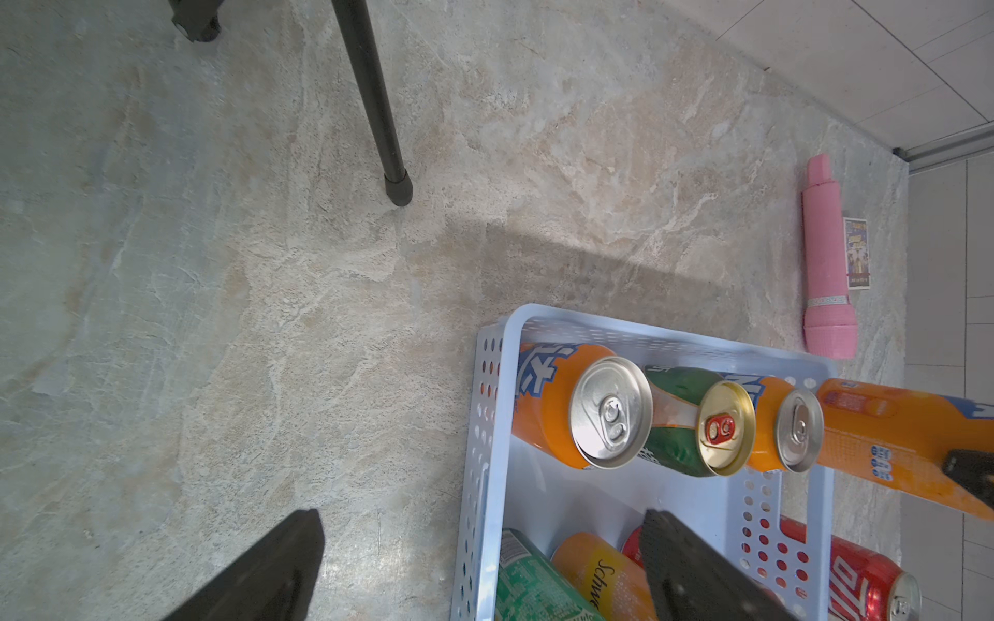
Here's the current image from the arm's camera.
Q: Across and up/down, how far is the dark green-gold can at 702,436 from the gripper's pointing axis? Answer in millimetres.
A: right: 128, down: 57
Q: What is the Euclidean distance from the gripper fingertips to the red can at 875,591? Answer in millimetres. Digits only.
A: 421
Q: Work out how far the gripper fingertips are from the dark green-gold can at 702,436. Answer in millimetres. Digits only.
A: 168
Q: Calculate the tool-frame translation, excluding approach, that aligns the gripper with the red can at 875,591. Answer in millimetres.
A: right: 335, down: 233
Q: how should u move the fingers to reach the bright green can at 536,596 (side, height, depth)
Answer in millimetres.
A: right: 31, down: 132, forward: 50
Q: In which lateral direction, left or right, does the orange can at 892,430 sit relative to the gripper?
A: right
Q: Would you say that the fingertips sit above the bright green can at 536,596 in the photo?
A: yes
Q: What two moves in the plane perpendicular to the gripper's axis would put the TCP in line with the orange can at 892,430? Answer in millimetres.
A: right: 310, down: 95
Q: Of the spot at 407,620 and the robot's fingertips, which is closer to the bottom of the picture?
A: the spot at 407,620
